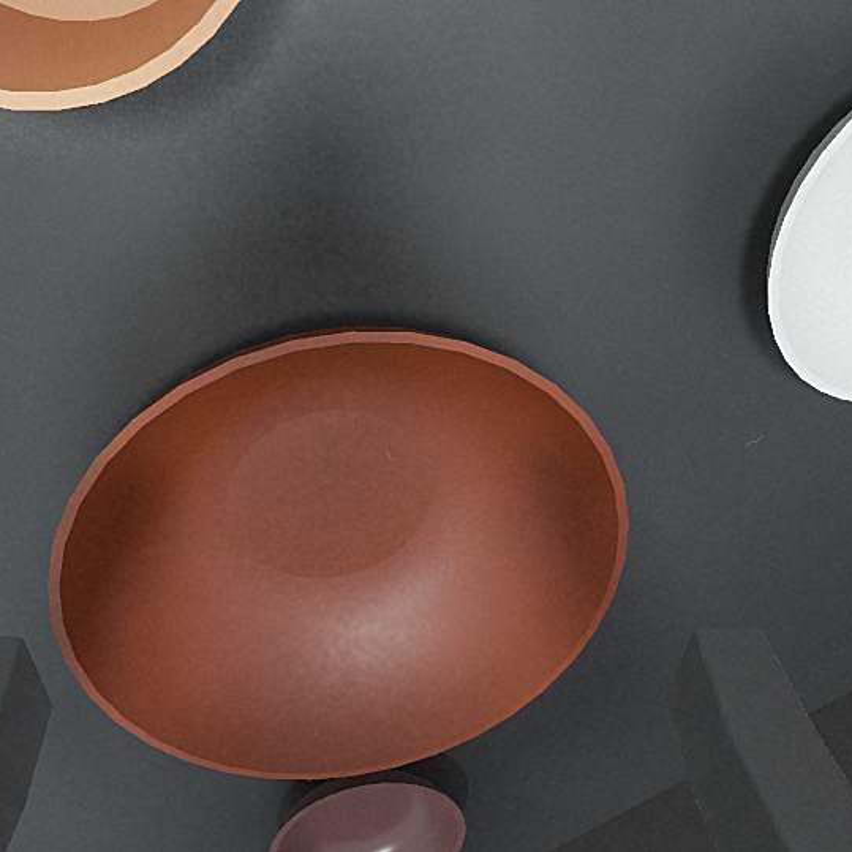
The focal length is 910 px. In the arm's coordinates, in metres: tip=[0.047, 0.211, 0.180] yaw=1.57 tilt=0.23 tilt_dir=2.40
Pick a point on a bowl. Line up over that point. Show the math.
Bowl: pixel (337, 554)
Going straight down, the gripper lands at: (273, 262)
Gap right in the picture ≈ 0.017 m
Gap up in the picture ≈ -0.110 m
Picture right, in the arm's axes = (cos(yaw), sin(yaw)) = (cos(1.57), sin(1.57)) = (0.001, 1.000)
Picture up, in the arm's axes = (-sin(yaw), cos(yaw)) = (-1.000, 0.001)
Move = gap right * picture right + gap up * picture up = 0.017 * (0.001, 1.000) + (-0.110) * (-1.000, 0.001) = (0.110, 0.017) m
Target = tip + move = (0.047, 0.211) + (0.110, 0.017) = (0.157, 0.228) m
Distance to move = sqrt(0.110^2 + 0.017^2) = 0.111 m
Already lined up (within 0.02 m)? 0.111 >= 0.02, so no
